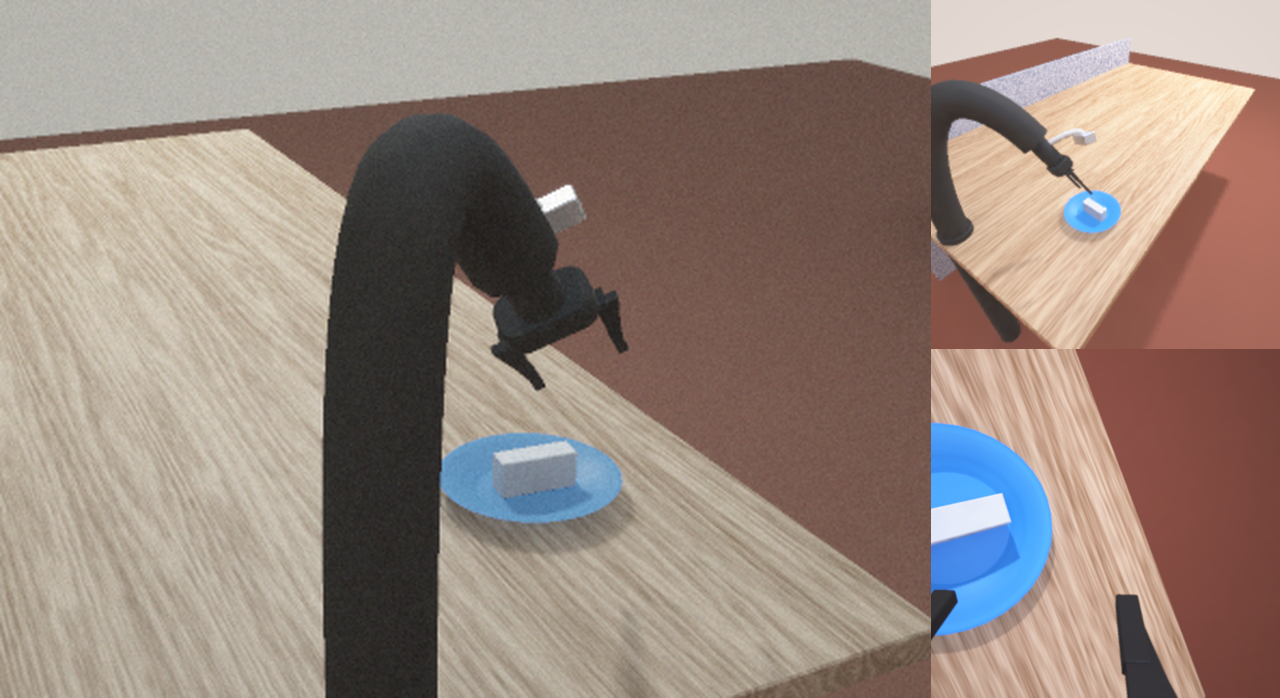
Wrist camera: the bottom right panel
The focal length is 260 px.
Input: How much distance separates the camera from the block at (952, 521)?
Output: Looks like 18.8 cm.
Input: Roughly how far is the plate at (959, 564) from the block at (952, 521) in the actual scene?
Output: My estimate is 5.0 cm.
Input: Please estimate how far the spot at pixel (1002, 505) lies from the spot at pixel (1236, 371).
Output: approx 196.6 cm
